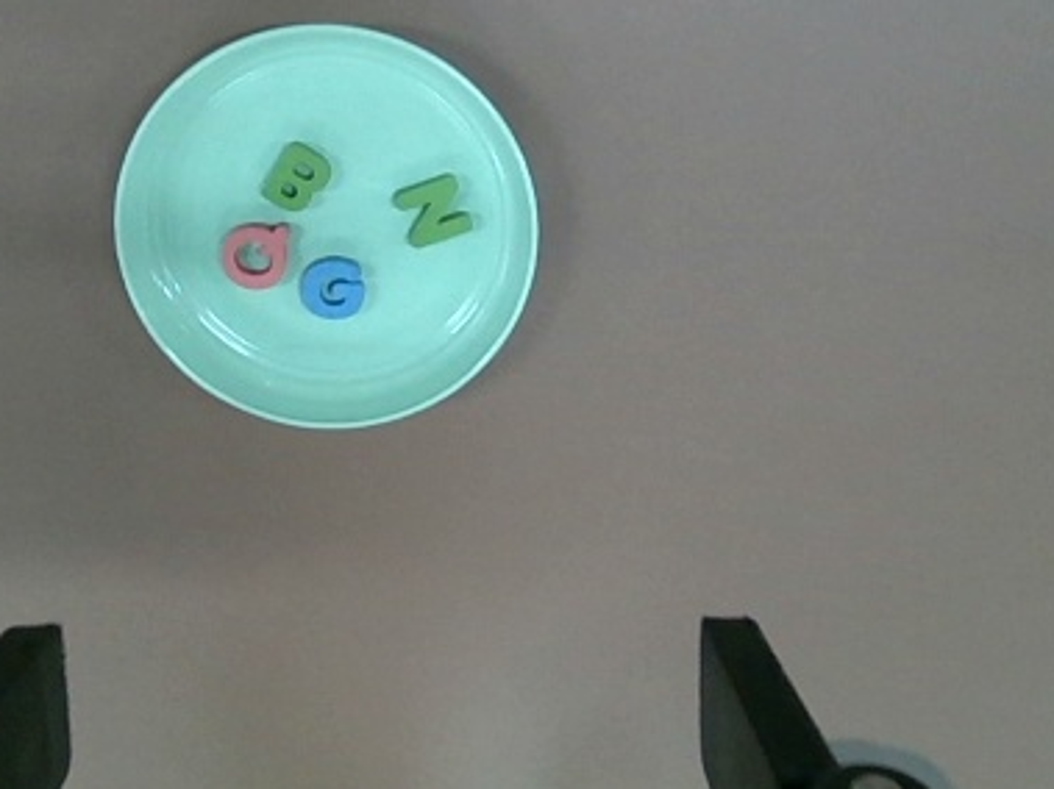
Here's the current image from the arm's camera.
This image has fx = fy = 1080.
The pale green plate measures 0.199 meters across.
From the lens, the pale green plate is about 0.529 meters away.
